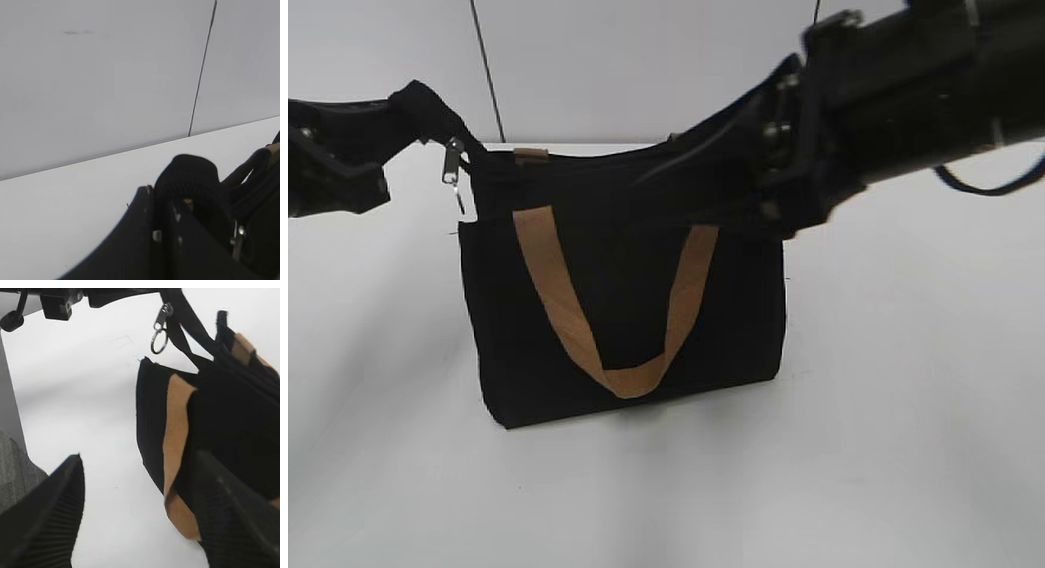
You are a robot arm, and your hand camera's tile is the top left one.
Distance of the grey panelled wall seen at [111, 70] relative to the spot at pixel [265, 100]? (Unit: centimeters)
43.8 cm
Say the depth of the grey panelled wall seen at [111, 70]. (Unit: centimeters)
48.7 cm
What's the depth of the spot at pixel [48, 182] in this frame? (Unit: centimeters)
49.3 cm
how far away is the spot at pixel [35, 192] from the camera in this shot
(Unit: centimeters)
47.3 cm
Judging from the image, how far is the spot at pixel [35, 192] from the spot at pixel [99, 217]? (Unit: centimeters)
11.8 cm
